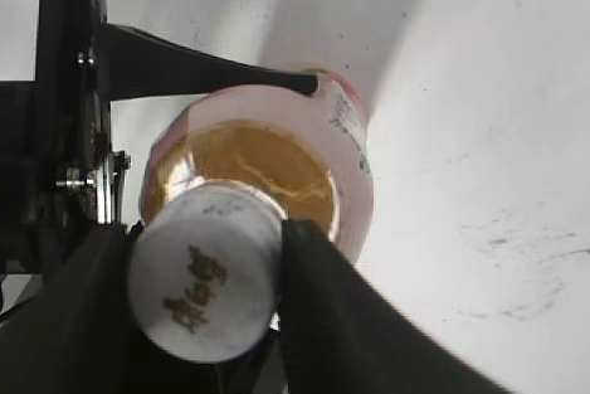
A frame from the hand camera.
Q: Not the length, the width: how wide is the cap? (Unit: millimeters) A rough figure will do.
A: approximately 26 millimetres
Q: Which is the closer of the two, the cap or the bottle?
A: the cap
